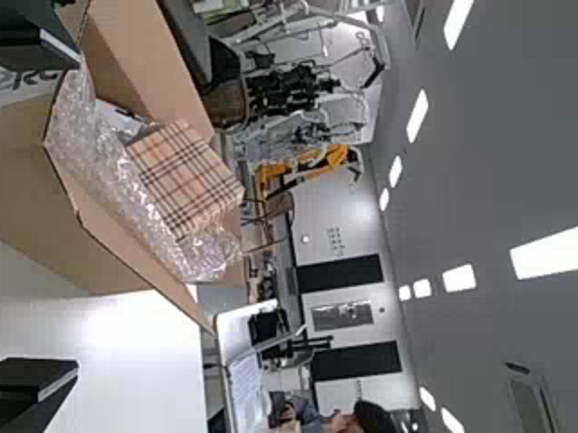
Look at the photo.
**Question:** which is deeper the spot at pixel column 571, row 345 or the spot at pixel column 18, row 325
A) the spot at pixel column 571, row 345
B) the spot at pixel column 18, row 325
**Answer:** A)

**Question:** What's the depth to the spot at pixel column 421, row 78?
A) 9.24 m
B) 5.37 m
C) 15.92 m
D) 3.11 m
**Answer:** B)

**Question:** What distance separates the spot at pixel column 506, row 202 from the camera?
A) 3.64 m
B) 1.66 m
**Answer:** A)

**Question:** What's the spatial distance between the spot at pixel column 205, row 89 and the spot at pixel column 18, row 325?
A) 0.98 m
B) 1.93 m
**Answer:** B)

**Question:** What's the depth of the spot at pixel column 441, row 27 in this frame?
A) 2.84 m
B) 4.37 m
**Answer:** B)

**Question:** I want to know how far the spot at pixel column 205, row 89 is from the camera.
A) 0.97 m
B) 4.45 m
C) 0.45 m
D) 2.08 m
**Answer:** D)

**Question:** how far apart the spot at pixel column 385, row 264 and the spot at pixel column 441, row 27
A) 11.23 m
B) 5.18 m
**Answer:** B)

